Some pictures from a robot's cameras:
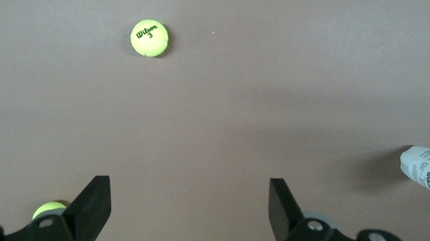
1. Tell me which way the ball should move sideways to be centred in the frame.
Right.
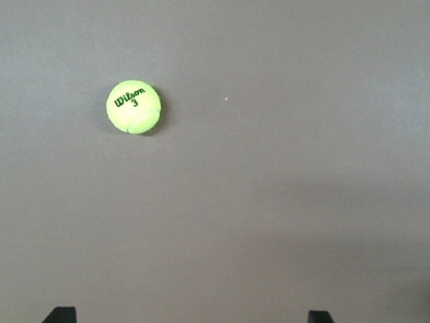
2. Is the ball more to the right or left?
Left.
